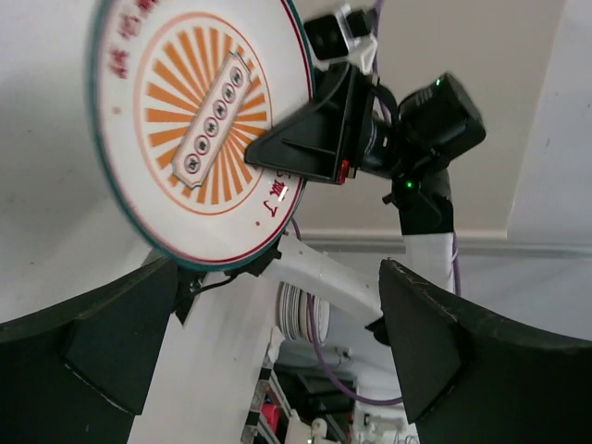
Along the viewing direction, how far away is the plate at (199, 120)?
22.3 cm.

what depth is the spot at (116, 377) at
9.9 cm.

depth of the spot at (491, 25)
55.7 cm.

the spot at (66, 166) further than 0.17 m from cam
Yes.

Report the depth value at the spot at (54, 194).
35.8 cm.

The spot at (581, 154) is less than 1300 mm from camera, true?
Yes.

